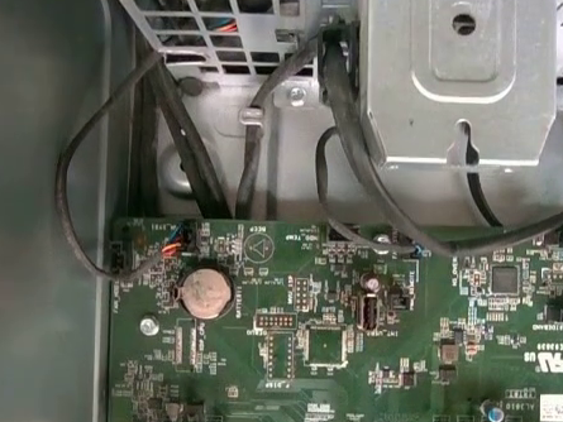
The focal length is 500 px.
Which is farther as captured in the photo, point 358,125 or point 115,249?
point 115,249

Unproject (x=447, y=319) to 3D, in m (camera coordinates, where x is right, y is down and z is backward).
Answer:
(0.068, 0.045, -0.200)

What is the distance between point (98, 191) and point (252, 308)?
0.08m

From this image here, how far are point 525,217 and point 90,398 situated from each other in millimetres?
197

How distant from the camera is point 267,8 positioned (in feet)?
0.54

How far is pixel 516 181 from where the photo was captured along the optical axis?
0.714ft

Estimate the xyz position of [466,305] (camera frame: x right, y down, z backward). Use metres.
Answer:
(0.076, 0.039, -0.201)

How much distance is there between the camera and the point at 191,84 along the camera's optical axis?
0.23 metres

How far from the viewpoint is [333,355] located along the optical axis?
0.660 feet

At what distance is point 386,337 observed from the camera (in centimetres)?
20.1

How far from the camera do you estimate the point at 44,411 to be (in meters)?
0.16

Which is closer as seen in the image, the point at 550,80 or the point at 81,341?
the point at 550,80

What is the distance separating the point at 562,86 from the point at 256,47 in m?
0.13

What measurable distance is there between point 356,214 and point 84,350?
4.81 inches

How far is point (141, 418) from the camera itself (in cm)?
20.2

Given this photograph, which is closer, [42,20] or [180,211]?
[42,20]

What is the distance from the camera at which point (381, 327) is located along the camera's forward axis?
7.93 inches

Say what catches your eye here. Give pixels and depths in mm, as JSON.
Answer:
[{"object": "green motherboard", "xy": [329, 322], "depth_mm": 203}, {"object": "grey metal drive cage", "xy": [457, 57], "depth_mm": 127}]
